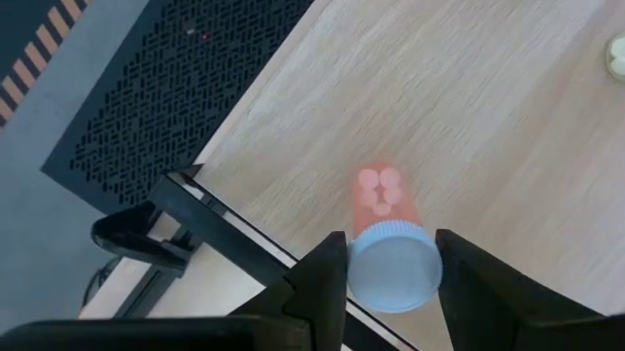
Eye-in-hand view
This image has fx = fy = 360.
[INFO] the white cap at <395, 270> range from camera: 0.093 metres
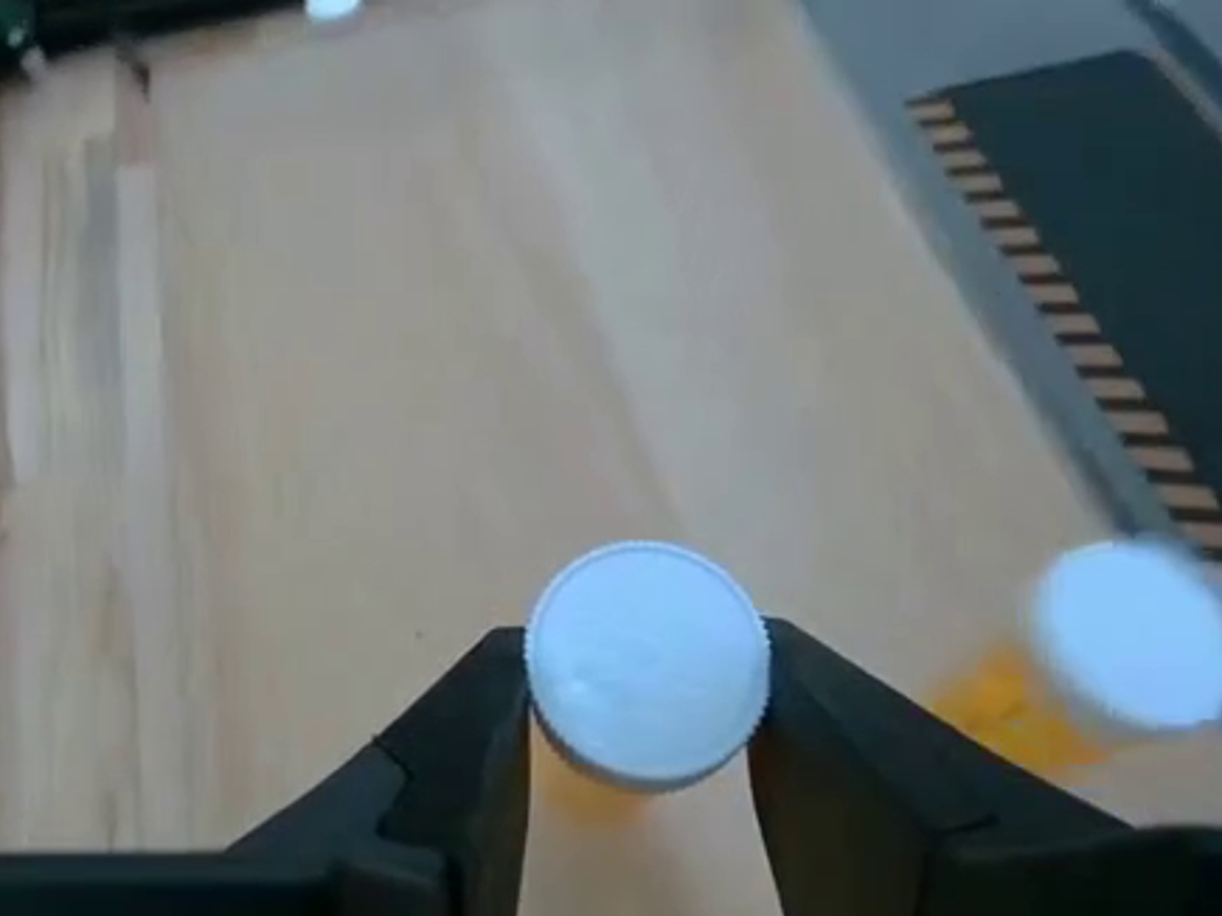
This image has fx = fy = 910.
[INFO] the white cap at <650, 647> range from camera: 0.093 metres
